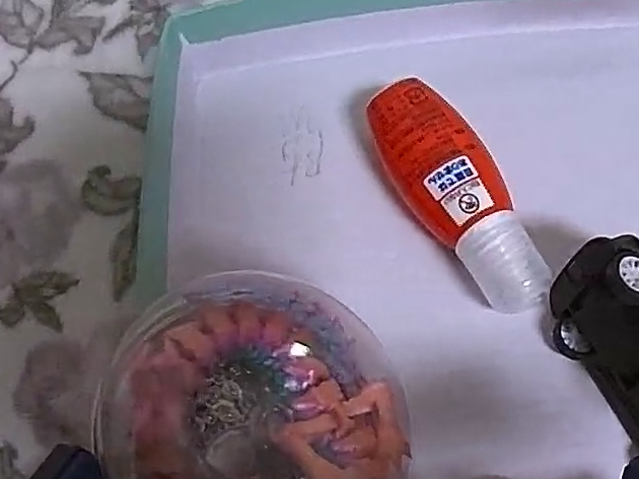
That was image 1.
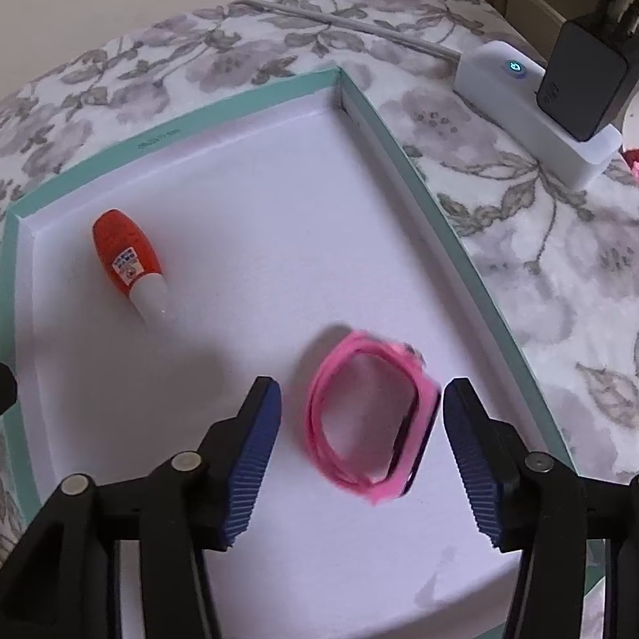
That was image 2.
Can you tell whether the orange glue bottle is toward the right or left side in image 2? Left.
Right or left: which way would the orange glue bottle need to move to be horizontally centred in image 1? Left.
